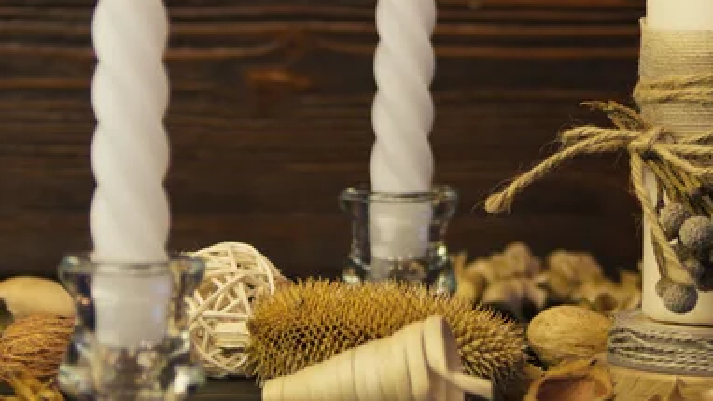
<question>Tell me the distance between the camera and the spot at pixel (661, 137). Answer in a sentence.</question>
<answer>From the look of it, the spot at pixel (661, 137) is 90.2 centimeters from the camera.</answer>
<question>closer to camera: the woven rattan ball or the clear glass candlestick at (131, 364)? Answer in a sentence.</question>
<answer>The woven rattan ball and the clear glass candlestick at (131, 364) differ in depth, and the closer of them is the clear glass candlestick.</answer>
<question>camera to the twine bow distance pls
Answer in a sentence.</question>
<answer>From the lens, the twine bow is about 89.9 centimeters away.</answer>
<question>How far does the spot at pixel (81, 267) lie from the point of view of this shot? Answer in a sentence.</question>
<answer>The range from the camera to the spot at pixel (81, 267) is 78.5 centimeters.</answer>
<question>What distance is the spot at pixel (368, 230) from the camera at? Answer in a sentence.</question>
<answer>The camera depth at the spot at pixel (368, 230) is 95.9 centimeters.</answer>
